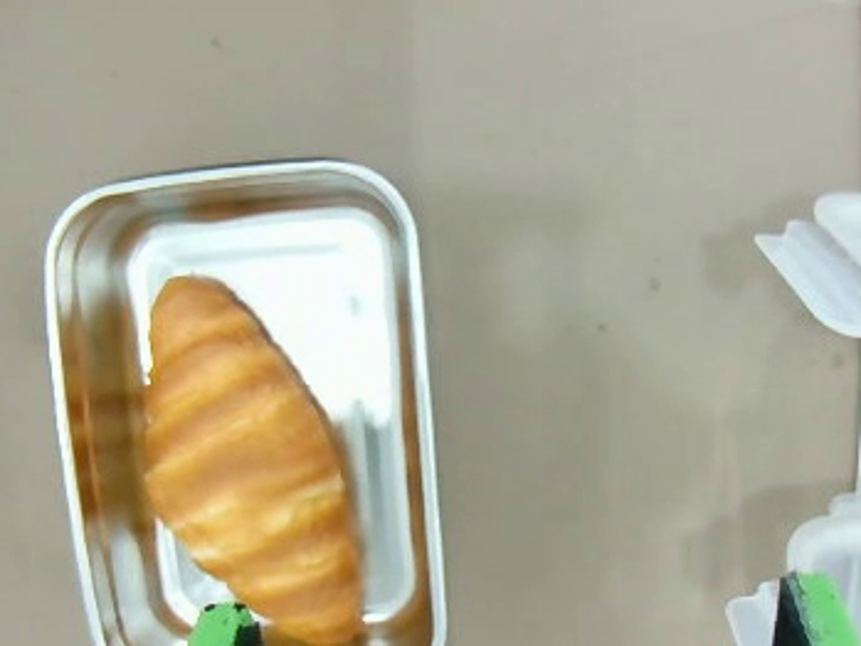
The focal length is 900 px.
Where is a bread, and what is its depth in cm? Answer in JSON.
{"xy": [247, 484], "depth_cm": 29.6}
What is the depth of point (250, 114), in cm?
32.1
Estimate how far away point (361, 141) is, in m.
0.325
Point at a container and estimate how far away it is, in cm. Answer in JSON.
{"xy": [309, 237], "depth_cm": 32.7}
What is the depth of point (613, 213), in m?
0.334
